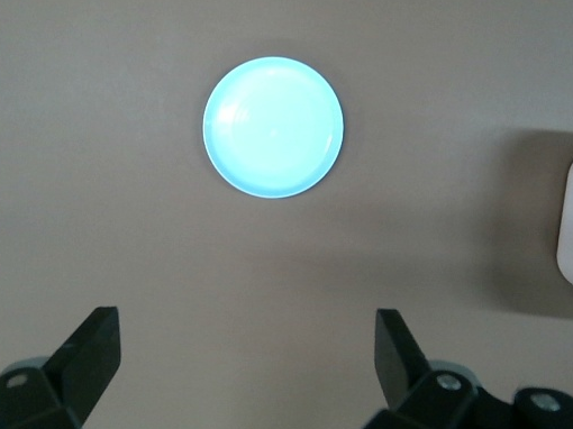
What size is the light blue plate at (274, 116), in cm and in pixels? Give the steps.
True span ≈ 18.4 cm
Edge pixels: (273, 57), (273, 197)
Span in the image = 197 - 57 = 140 px
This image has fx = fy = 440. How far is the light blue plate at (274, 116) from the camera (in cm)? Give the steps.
Depth = focal length × true span / span in the image = 440 × 18.4 / 140 = 57.8 cm
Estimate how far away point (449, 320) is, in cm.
60.4
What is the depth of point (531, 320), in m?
0.603
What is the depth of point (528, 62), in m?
0.585
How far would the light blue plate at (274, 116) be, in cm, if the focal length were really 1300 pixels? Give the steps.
Depth = focal length × true span / span in the image = 1300 × 18.4 / 140 = 170.9 cm
